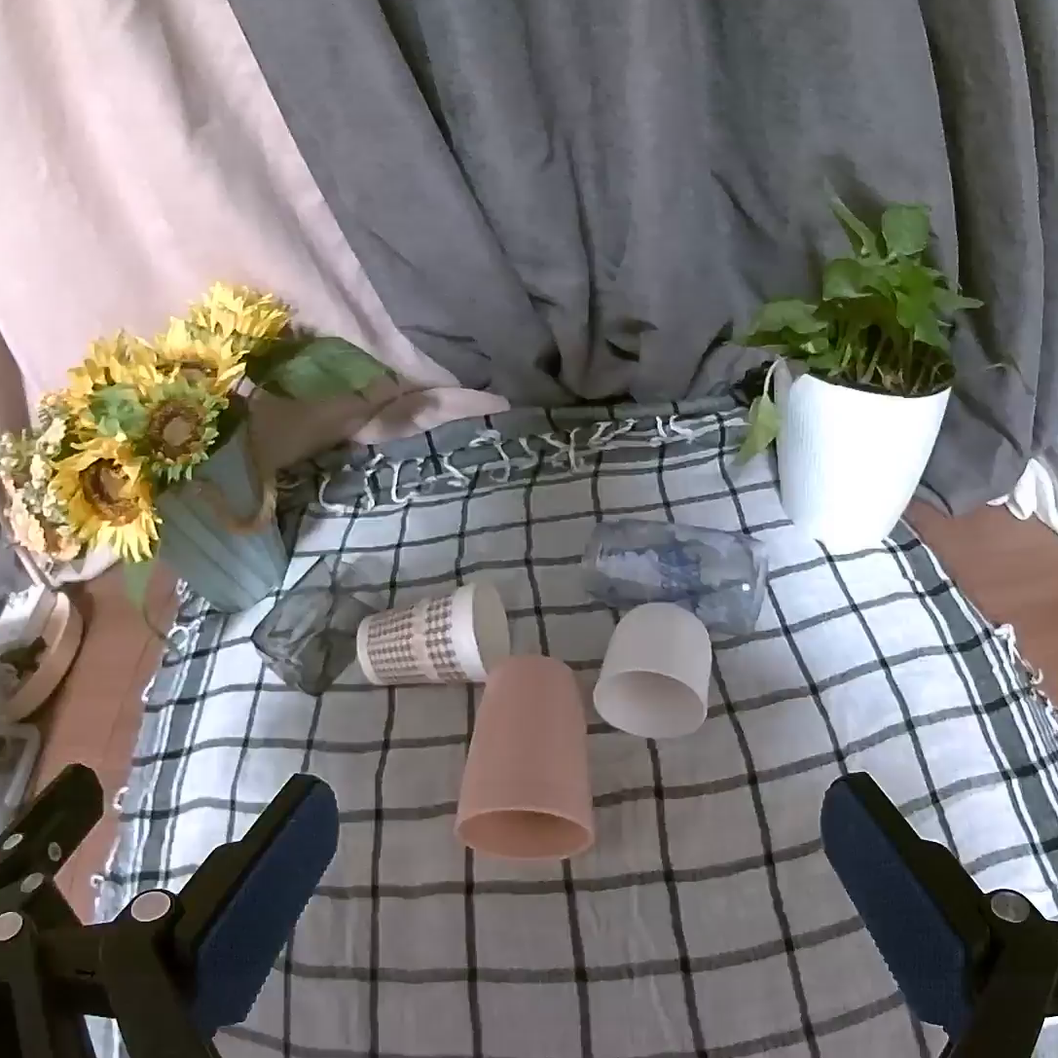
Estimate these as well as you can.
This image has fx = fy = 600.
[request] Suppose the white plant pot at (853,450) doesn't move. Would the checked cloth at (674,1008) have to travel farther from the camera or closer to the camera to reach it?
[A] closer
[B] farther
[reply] [B] farther
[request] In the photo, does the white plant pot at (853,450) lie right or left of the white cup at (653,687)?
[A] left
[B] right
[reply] [B] right
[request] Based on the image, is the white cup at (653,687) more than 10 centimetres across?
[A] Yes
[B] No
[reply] [B] No
